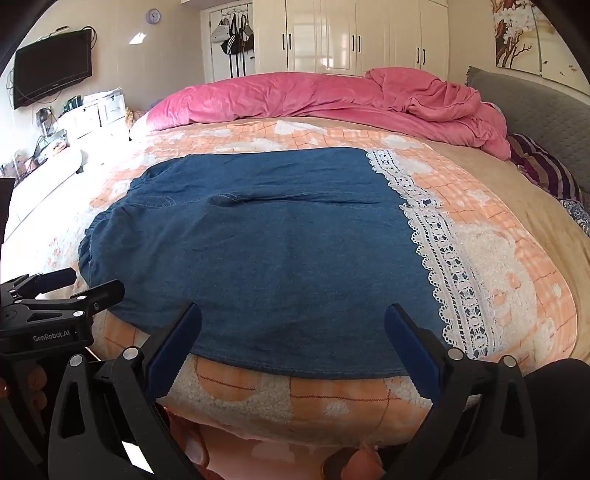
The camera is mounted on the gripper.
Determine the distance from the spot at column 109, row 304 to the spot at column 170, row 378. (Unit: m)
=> 0.104
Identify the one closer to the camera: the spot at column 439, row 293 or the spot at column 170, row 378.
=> spot at column 170, row 378
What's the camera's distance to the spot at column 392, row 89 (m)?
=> 0.695
